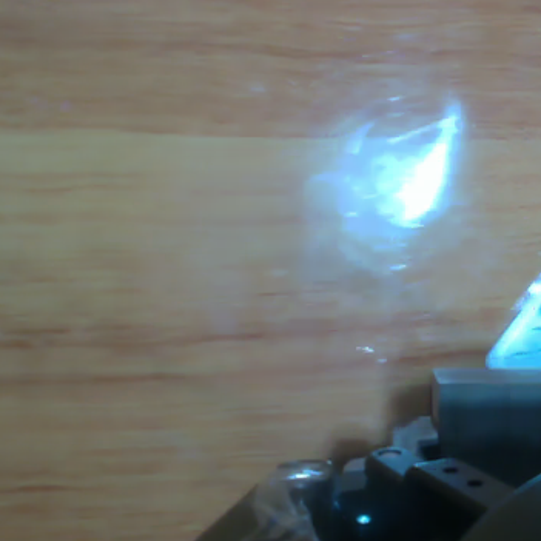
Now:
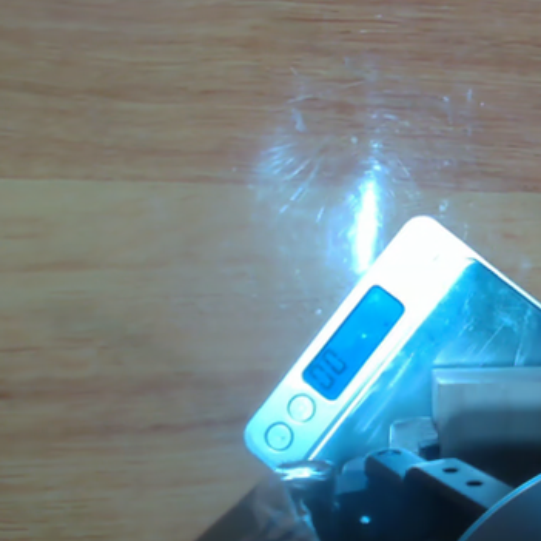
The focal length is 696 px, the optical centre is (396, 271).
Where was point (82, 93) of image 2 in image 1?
[323, 54]
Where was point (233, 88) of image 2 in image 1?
[464, 48]
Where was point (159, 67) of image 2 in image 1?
[394, 28]
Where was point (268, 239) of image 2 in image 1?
[501, 188]
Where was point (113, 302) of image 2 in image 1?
[362, 248]
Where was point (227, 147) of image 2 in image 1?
[460, 103]
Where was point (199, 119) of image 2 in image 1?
[433, 77]
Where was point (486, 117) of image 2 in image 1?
out of view
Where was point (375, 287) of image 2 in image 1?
out of view
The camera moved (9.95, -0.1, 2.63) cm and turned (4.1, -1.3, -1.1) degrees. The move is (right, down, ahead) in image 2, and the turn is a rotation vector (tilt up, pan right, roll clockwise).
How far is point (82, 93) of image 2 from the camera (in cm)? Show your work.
Same point in image 1: (323, 54)
Lens distortion: small
Corrected for the turn = (323, 54) rotated by (-4.1, 1.3, 1.1) degrees = (344, 107)
Parallax in x = 344 − 82 = 262 px
Pixels from centre = 344 − 396 = -52 px
Depth = (focal length × move right − pixels from centre × move ahead) / parallax = (696 × 9.95 − (-52) × 2.63) / 262 = (6925.2 − (-136.76)) / 262 = 7061.96 / 262 = 27.0 cm
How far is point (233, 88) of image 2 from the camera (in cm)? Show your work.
Same point in image 1: (464, 48)
Lens distortion: small
Corrected for the turn = (464, 48) rotated by (-4.1, 1.3, 1.1) degrees = (482, 103)
Parallax in x = 482 − 233 = 249 px
Pixels from centre = 482 − 396 = 86 px
Depth = (focal length × move right − pixels from centre × move ahead) / parallax = (696 × 9.95 − 86 × 2.63) / 249 = (6925.2 − 226.18) / 249 = 6699.02 / 249 = 26.9 cm
